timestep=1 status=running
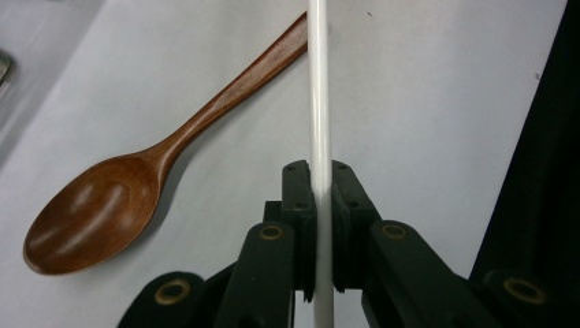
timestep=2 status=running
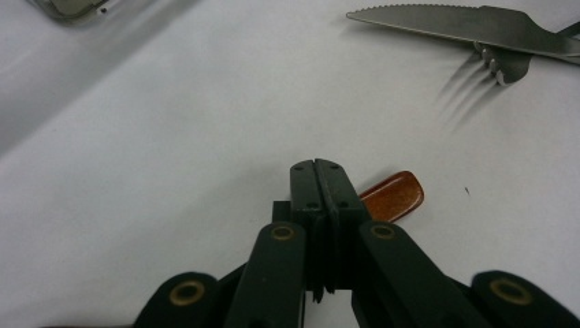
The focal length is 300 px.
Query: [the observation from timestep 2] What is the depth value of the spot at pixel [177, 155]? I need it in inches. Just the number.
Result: 4.4
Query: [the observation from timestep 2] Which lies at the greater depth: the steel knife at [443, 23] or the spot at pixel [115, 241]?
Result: steel knife at [443, 23]
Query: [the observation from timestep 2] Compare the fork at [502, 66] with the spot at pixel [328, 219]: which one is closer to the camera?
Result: spot at pixel [328, 219]
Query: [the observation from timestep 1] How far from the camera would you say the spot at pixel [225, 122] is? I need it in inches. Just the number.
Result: 6.2
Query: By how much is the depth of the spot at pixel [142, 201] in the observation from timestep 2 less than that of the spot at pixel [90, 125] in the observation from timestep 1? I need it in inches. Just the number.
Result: 2.0
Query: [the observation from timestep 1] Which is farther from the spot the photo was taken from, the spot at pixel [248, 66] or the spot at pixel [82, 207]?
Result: spot at pixel [248, 66]
